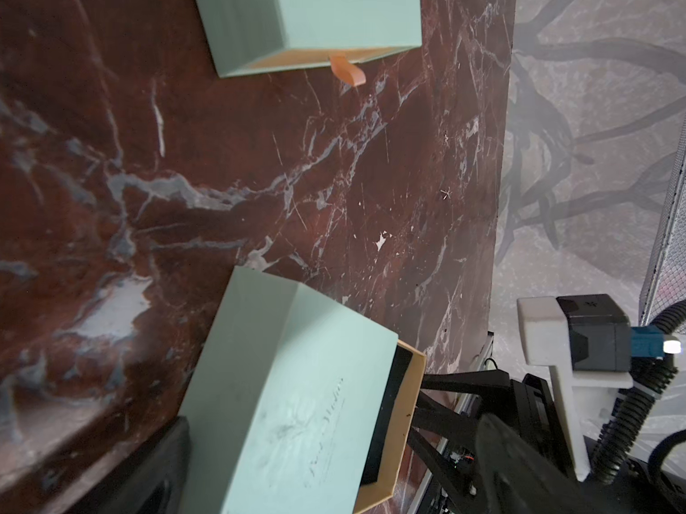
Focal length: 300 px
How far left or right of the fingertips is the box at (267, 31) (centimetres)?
1.8 cm left

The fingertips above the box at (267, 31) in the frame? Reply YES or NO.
NO

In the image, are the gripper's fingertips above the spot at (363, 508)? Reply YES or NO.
YES

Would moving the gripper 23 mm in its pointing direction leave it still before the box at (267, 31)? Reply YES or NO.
YES

